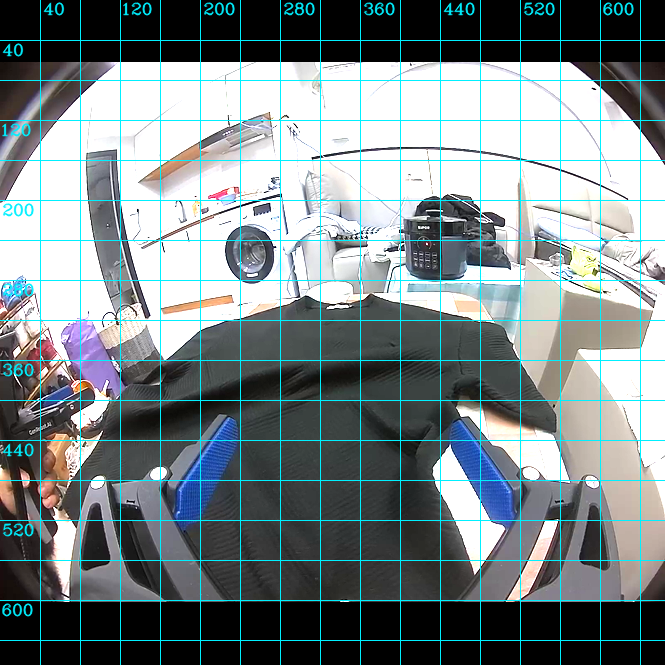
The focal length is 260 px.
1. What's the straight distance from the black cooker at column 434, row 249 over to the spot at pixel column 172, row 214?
about 9.6 feet
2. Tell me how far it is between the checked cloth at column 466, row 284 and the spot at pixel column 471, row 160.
about 6.5 feet
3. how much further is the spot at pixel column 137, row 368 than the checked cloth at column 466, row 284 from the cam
about 1.0 feet
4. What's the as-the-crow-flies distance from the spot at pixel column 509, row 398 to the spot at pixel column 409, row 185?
about 7.8 feet
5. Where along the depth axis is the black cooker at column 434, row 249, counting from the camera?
about 2.9 feet
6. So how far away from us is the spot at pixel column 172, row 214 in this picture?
about 7.1 feet
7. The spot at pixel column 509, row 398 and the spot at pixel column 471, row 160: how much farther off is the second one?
about 5.0 feet
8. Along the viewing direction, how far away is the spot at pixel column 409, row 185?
about 6.4 feet
